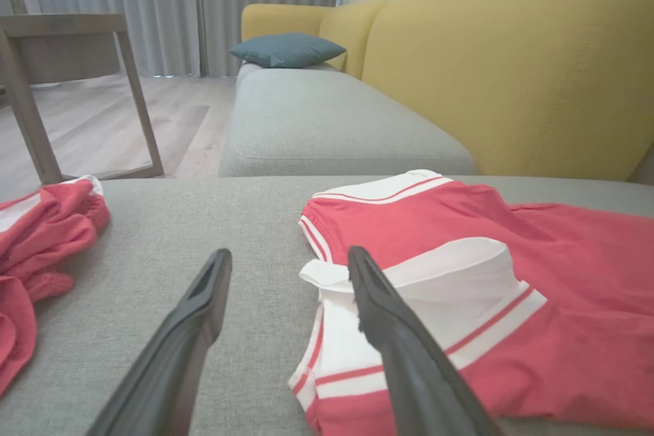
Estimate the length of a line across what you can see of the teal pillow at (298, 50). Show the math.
True size ~ 64.7 cm
Edges: (230, 50), (346, 50)
Size in pixels = 346 - 230 = 116 px
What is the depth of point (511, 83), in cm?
58.8
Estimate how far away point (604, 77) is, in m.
0.478
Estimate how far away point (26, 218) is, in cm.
20.8
